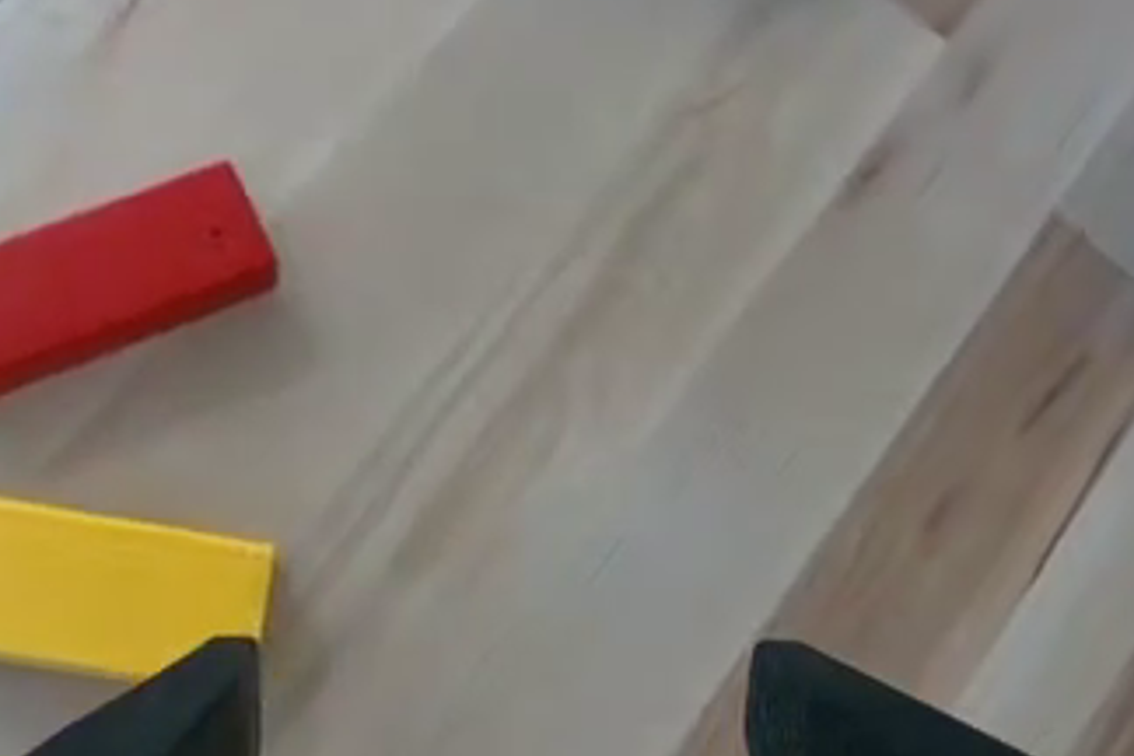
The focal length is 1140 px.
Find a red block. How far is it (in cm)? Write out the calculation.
Location: (71, 292)
Edge pixels: (47, 224), (98, 355)
Apparent size = sqrt((98 - 47)^2 + (355 - 224)^2) = 141 px
Actual size: about 2.7 cm
Depth = focal length * actual size / apparent size = 1140 * 2.7 / 141 = 21.8 cm
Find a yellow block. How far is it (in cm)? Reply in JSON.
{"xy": [103, 593], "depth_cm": 21.0}
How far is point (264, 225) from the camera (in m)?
0.24
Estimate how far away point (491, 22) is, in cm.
25.7
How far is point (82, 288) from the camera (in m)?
0.22
